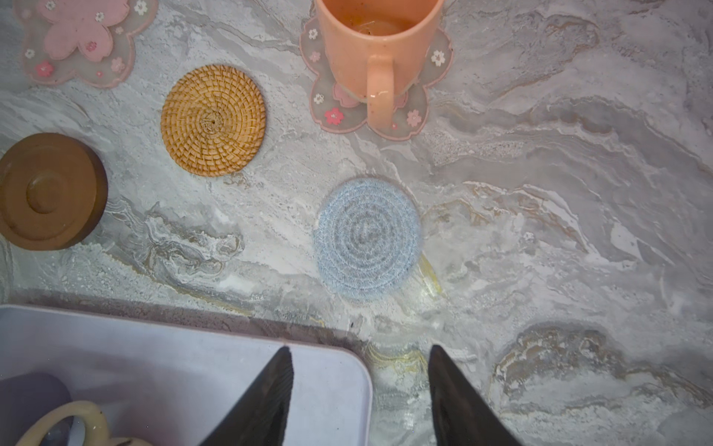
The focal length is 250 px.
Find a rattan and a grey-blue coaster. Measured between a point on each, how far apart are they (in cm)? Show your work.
Rattan: pixel (214, 106), depth ≈ 25.4 cm
Grey-blue coaster: pixel (367, 233), depth ≈ 24.3 cm
Difference across the image ≈ 19.6 cm
Depth difference = 25.4 − 24.3 = 1.1 cm
Distance = √(difference across the image² + depth difference²) = √(19.6² + 1.1²) = 19.6 cm
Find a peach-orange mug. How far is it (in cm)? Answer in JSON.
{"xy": [384, 71], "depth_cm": 16.6}
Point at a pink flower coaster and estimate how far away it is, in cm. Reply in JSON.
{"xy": [338, 110], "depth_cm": 25.2}
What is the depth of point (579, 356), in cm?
23.3
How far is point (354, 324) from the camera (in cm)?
24.1
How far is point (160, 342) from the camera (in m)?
0.24
